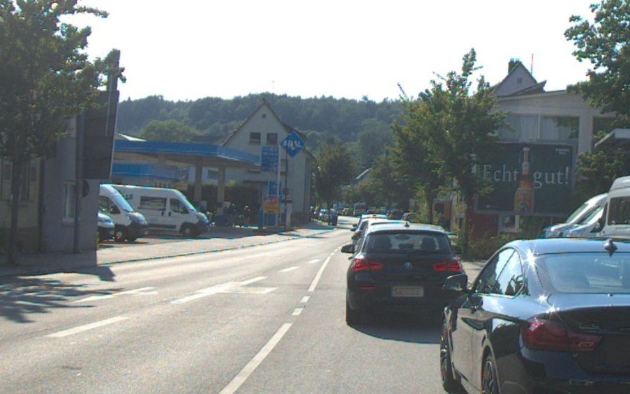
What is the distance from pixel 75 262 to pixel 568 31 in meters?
21.7

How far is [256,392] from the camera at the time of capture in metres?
9.98

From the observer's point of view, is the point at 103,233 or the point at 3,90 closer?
the point at 3,90

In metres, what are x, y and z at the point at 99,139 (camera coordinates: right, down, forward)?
(-7.18, -1.83, 38.42)

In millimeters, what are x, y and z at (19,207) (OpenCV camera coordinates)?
(-7858, 268, 30865)

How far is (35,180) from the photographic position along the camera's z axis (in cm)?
3692

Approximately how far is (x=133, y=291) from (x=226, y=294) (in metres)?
1.94

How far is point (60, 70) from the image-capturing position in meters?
31.9

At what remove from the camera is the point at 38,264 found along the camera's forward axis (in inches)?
1256

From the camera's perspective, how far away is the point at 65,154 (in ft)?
129

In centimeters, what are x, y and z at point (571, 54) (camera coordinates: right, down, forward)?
(1039, -548, 4502)

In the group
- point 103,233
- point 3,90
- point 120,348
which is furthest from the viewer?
point 103,233

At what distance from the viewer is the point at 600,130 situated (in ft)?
161

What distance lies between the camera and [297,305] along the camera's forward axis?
19982 millimetres

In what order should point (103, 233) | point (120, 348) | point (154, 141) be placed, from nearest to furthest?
point (120, 348)
point (103, 233)
point (154, 141)

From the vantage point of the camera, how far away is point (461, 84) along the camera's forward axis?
4203 centimetres

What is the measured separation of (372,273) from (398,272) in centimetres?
36

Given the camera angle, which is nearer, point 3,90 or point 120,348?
point 120,348

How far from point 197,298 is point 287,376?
10.7m

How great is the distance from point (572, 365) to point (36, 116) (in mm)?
27488

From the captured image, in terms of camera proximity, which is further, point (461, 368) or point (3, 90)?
point (3, 90)

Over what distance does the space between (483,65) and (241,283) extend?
18366mm

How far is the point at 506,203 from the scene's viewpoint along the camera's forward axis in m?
43.2
